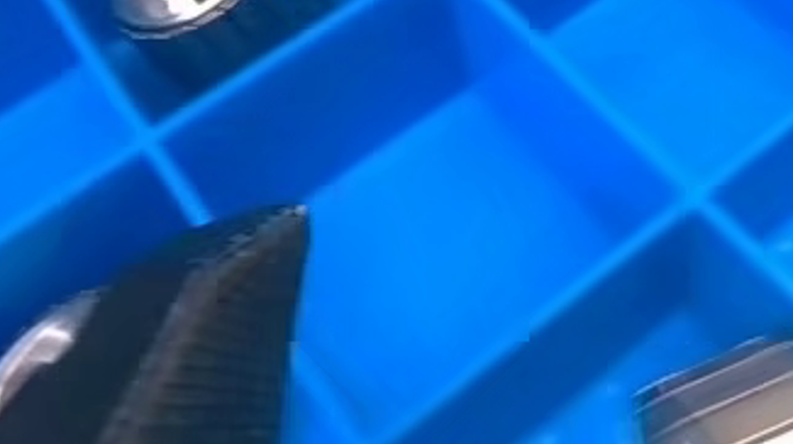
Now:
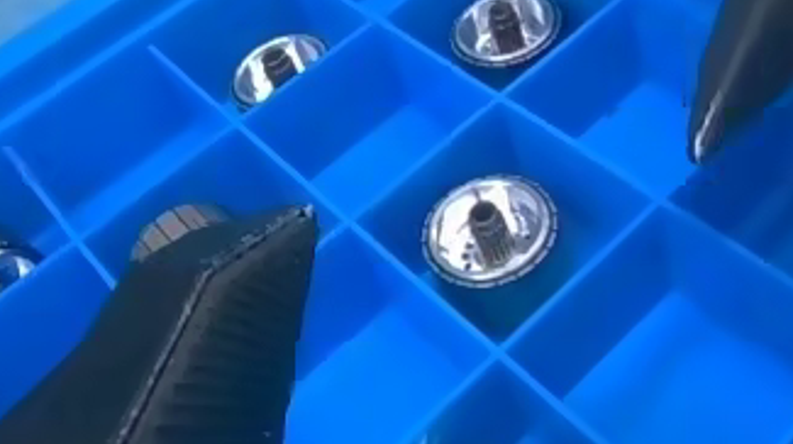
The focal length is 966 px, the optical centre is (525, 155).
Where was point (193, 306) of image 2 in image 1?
on the gripper
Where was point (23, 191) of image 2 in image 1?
out of view
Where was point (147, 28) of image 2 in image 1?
out of view
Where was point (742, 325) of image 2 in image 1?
out of view
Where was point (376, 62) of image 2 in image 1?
out of view
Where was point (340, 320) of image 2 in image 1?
out of view
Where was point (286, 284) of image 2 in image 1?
on the gripper
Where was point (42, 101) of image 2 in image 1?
out of view
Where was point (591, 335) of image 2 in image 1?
out of view
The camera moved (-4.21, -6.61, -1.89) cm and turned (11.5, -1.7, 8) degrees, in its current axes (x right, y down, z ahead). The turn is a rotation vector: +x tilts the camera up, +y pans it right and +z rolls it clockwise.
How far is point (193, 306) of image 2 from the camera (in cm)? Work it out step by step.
Match in image 1: it moves with the camera, so can't triangulate
Depth by eye ≈ 7.5 cm
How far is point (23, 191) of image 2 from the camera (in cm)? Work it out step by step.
Match in image 1: out of view, so can't triangulate
Depth by eye ≈ 27.9 cm
